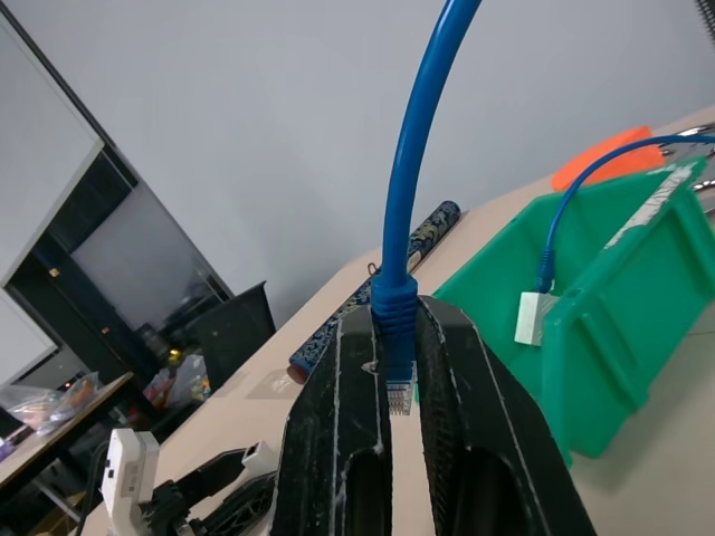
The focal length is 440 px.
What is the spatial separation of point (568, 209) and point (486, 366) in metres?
0.278

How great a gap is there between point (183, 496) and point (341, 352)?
344mm

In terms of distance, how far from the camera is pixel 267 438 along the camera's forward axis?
44.8 cm

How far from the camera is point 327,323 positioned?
0.561m

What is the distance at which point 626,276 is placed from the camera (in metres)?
0.208

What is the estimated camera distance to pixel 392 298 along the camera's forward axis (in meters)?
0.090

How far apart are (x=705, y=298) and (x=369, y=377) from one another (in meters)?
0.255

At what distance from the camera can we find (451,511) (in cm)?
6.2

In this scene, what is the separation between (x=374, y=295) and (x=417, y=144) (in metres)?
0.032

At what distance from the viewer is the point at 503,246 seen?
1.010 ft

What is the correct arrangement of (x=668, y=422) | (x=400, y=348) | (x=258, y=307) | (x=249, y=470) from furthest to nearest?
(x=258, y=307)
(x=249, y=470)
(x=668, y=422)
(x=400, y=348)

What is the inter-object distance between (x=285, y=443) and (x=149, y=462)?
0.309 m

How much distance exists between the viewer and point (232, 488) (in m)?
0.381

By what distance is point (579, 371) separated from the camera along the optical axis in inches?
7.71

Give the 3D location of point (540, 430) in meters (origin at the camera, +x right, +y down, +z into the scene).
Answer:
(0.026, 0.023, 0.061)

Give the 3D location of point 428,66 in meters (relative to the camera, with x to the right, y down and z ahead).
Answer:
(0.013, -0.033, 0.073)

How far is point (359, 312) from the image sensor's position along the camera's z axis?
88mm

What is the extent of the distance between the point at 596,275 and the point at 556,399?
0.060 m

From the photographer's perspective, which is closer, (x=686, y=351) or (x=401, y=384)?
(x=401, y=384)

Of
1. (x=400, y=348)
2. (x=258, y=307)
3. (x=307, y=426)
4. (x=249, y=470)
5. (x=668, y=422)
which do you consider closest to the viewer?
(x=307, y=426)

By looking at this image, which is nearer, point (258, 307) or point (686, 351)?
point (686, 351)

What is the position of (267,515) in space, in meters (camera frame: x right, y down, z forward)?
(-0.064, 0.189, 0.333)

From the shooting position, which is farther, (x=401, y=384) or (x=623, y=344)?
(x=623, y=344)
